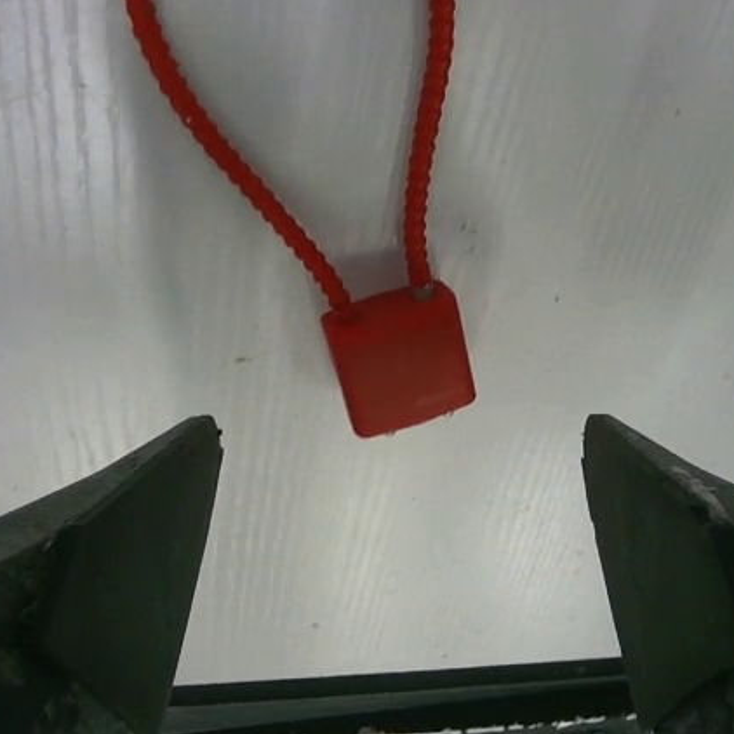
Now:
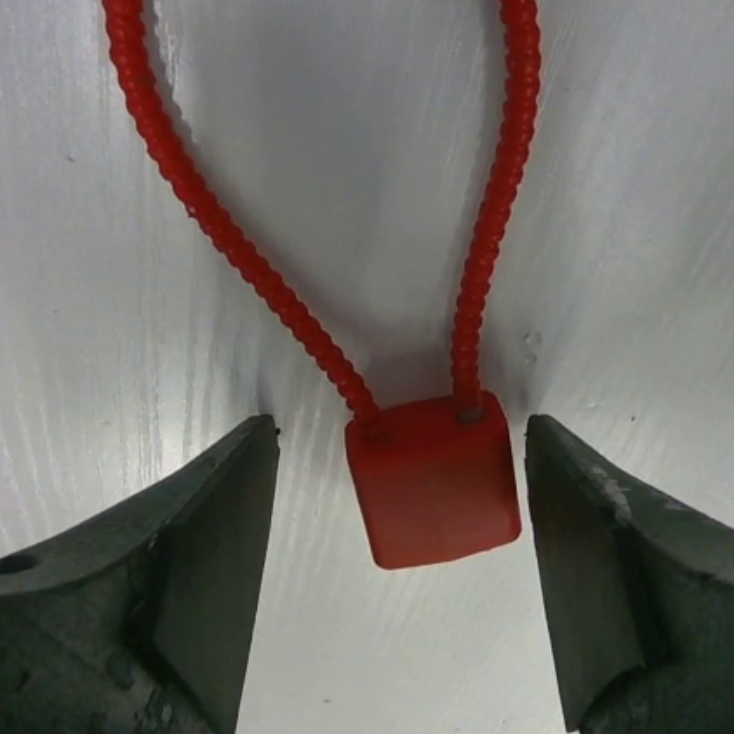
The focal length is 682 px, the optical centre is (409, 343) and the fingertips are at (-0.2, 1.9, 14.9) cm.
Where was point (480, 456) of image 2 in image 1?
[438, 329]
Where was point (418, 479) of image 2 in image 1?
[388, 348]
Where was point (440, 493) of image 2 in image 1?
[408, 361]
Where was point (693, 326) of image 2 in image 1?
[593, 211]
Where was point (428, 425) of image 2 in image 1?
[392, 304]
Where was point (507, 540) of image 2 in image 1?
[465, 402]
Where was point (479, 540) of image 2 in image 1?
[443, 402]
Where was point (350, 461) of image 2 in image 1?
[329, 343]
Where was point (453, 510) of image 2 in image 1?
[419, 377]
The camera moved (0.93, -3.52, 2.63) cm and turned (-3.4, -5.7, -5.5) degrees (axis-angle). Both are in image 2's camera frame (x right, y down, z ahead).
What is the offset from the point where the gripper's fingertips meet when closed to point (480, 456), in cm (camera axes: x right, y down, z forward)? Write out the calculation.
Match in image 1: (438, 329)
Lens distortion: small
Corrected for the turn = (438, 329) rotated by (3.4, 5.7, 5.5) degrees = (510, 294)
Shift in y = 294 - 456 = -162 px
Pixels from centre = 294 - 343 = -49 px
Depth = (focal length * move down - pixels from centre * move ahead) / shift = (682 * (-3.52) - (-49) * 2.63) / (-162) = (-2400.64 - (-128.87)) / (-162) = -2271.77 / (-162) = 14.0 cm
Right of the camera = (x - centre x) * depth / focal length = (480 - 409) * 14.0 / 682 = 1.5 cm
Down from the camera = (y - centre y) * depth / focal length = (456 - 343) * 14.0 / 682 = 2.3 cm
From the fingertips = (right, down, depth) - fingertips = (1.5, 2.3, 14.0) - (-0.2, 1.9, 14.9) = (1.7, 0.4, -0.9) cm
Is that point where the fingertips would close? yes
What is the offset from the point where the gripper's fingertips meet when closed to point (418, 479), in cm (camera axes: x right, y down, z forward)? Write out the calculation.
Match in image 1: (388, 348)
Lens distortion: small
Corrected for the turn = (388, 348) rotated by (3.4, 5.7, 5.5) degrees = (457, 309)
Shift in y = 309 - 479 = -170 px
Pixels from centre = 309 - 343 = -34 px
Depth = (focal length * move down - pixels from centre * move ahead) / shift = (682 * (-3.52) - (-34) * 2.63) / (-170) = (-2400.64 - (-89.42)) / (-170) = -2311.22 / (-170) = 13.6 cm
Right of the camera = (x - centre x) * depth / focal length = (418 - 409) * 13.6 / 682 = 0.2 cm
Down from the camera = (y - centre y) * depth / focal length = (479 - 343) * 13.6 / 682 = 2.7 cm
From the fingertips = (right, down, depth) - fingertips = (0.2, 2.7, 13.6) - (-0.2, 1.9, 14.9) = (0.4, 0.8, -1.3) cm
Is that point where the fingertips would close? yes
